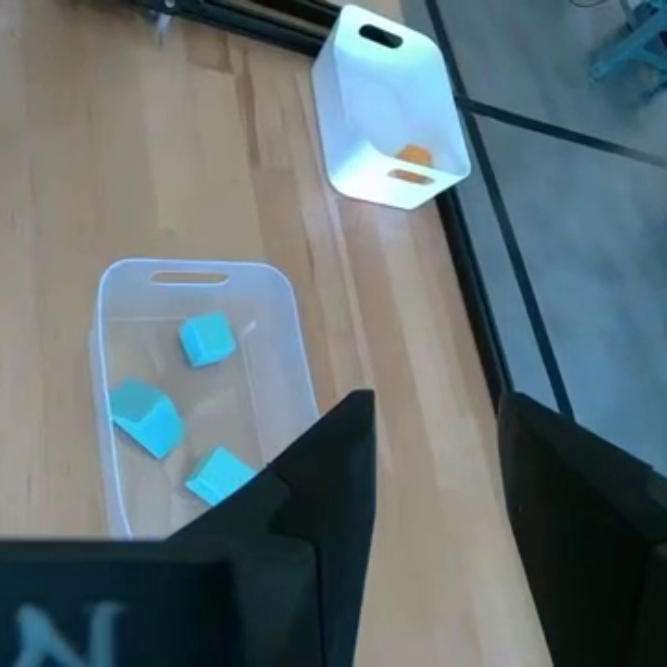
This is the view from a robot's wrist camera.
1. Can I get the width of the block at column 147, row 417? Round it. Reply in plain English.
The block at column 147, row 417: about 4 cm.
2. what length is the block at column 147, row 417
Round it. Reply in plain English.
Looks like 6 cm.
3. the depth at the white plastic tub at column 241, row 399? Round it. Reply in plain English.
49 cm from the camera.
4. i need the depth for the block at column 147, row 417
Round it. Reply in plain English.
42 cm or so.
